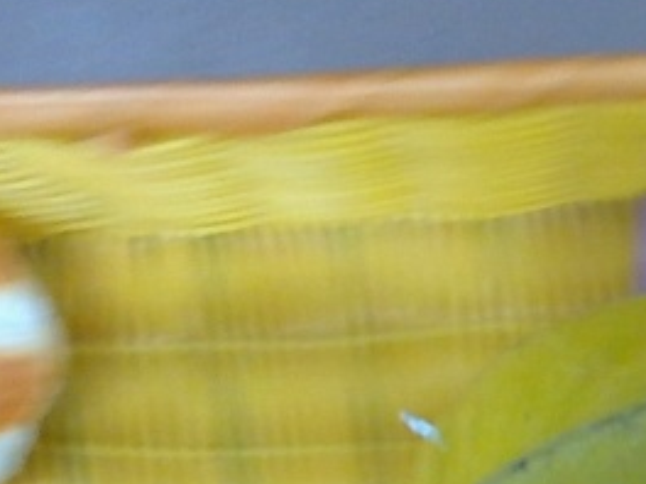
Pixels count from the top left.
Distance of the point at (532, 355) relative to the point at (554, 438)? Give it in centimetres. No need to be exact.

3 centimetres

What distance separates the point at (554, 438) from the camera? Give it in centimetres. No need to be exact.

11 centimetres

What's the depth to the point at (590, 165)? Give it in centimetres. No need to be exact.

24 centimetres

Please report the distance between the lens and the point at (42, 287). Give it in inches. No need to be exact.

12 inches

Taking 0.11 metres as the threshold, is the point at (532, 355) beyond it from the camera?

yes

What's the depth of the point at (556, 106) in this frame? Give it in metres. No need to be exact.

0.21 metres

